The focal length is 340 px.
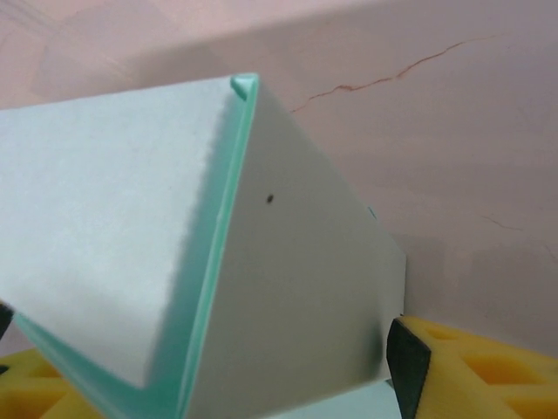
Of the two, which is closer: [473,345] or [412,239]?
[473,345]

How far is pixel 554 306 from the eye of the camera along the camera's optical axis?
9.9 cm

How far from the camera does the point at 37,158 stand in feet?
0.223

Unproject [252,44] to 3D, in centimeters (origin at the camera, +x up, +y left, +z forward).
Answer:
(8.8, 1.3, 18.3)

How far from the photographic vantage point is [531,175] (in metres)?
0.108

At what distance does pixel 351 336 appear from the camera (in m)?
0.079

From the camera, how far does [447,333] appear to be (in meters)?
0.079

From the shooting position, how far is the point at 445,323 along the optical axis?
0.113m

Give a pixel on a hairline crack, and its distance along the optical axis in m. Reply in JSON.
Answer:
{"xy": [392, 78], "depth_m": 0.138}

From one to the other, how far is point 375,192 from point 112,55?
0.235m

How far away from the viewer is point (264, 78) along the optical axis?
17.4cm

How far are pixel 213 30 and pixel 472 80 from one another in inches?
5.80

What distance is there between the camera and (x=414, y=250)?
4.80 inches

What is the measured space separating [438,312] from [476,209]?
3.7 centimetres

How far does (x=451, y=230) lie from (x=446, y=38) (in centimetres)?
7.3

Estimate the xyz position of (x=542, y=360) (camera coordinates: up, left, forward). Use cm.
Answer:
(-3.0, -5.2, 6.7)

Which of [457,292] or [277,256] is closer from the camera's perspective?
[277,256]

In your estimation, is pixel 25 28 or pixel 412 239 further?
pixel 25 28
